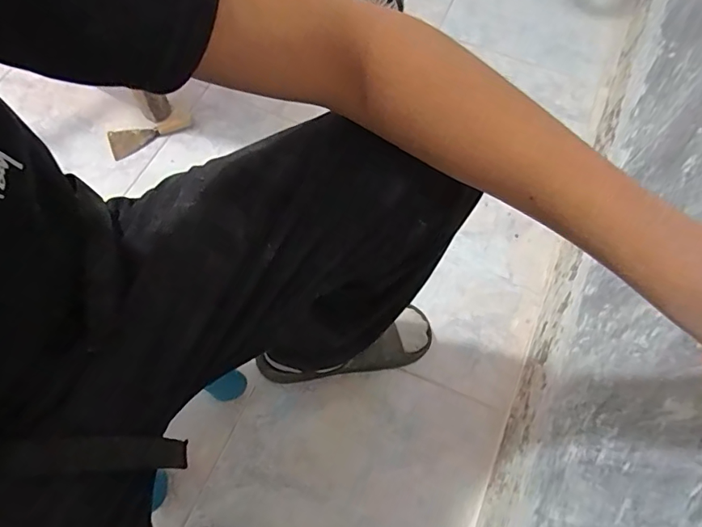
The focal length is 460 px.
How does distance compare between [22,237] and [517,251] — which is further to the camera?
[517,251]

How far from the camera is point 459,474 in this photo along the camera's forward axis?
2.349ft

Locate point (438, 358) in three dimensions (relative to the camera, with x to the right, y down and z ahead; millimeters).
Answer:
(151, 163, 794)

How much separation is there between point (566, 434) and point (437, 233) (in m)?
0.327

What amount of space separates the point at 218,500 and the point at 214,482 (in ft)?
0.086

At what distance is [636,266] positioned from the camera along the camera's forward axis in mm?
256

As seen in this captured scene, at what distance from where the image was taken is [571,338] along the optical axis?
2.168ft

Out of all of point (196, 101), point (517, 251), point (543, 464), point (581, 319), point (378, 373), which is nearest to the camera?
point (543, 464)

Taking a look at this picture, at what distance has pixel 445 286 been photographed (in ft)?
2.803

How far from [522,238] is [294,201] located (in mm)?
663

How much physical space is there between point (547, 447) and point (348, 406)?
0.999 ft

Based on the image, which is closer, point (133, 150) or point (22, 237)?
point (22, 237)

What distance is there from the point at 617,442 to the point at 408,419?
1.195ft

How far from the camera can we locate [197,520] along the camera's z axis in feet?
2.191

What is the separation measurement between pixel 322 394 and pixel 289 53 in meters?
0.590

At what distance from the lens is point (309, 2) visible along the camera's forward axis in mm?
275

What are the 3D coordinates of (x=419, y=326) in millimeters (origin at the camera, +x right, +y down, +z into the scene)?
(113, 103, 763)

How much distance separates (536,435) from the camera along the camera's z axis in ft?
2.077

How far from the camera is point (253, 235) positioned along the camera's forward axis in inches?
14.68

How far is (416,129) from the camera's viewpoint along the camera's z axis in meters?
0.293

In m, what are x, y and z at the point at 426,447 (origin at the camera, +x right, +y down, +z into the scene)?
(0.120, 0.293, 0.736)

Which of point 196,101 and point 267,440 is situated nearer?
point 267,440

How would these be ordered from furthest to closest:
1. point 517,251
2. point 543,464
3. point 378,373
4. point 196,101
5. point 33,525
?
point 196,101 > point 517,251 > point 378,373 > point 543,464 > point 33,525
